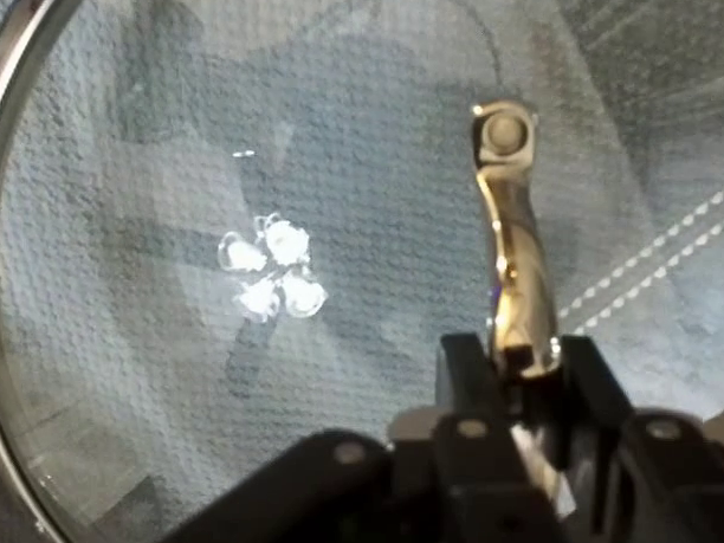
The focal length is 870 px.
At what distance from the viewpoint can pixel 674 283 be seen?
30.2 centimetres

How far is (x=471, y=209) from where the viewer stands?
0.289m

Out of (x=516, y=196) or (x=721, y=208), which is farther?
(x=721, y=208)

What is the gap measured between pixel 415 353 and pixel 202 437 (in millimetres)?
82

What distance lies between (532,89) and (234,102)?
0.309ft

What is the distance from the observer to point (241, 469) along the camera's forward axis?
0.313 m

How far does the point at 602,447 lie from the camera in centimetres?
13.7

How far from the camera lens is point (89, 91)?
27.2cm

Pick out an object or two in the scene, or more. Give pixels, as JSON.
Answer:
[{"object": "round glass lid", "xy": [316, 186]}]

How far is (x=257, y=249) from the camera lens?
0.950 feet

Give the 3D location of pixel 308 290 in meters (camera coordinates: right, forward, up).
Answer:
(-0.018, 0.295, -0.007)

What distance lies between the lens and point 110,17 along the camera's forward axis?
266mm

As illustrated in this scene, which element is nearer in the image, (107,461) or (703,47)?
(703,47)

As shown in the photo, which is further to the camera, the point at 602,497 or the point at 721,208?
the point at 721,208

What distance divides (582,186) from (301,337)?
0.354ft

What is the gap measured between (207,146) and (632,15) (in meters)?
0.138

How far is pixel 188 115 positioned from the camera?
27.6 centimetres

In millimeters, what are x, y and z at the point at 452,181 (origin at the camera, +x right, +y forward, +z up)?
(30, 286, 29)
